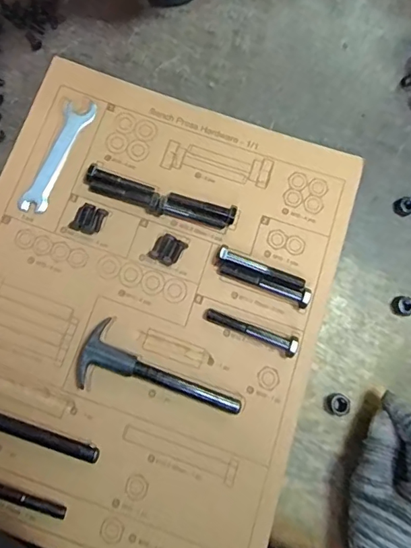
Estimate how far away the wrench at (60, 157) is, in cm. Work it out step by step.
Edge pixels: (91, 103), (35, 213)
Real size parallel to the image plane ≈ 10.8 cm
Size in pixels = sqrt((91 - 35)^2 + (213 - 103)^2) = 123 px
Focal length ≈ 480 px
Depth = focal length * real size / size in pixels = 480 * 10.8 / 123 = 42.1 cm
